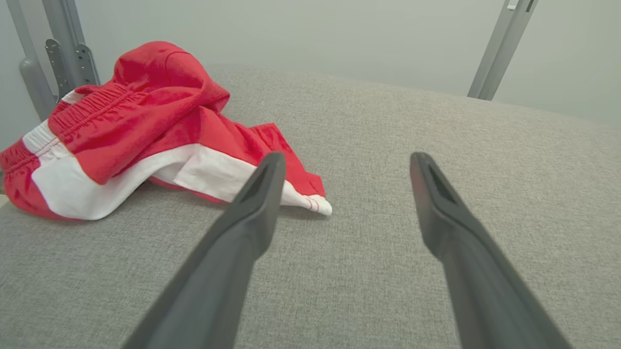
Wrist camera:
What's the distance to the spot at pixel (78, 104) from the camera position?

0.237 m

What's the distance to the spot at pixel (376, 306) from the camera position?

0.198 m

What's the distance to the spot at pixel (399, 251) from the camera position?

0.224 m

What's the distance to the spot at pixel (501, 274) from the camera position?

0.063 m

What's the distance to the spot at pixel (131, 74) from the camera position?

0.321 m

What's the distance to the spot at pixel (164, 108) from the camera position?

0.230 m

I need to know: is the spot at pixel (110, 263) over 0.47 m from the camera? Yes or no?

no

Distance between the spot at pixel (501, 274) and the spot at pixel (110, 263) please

0.224 m

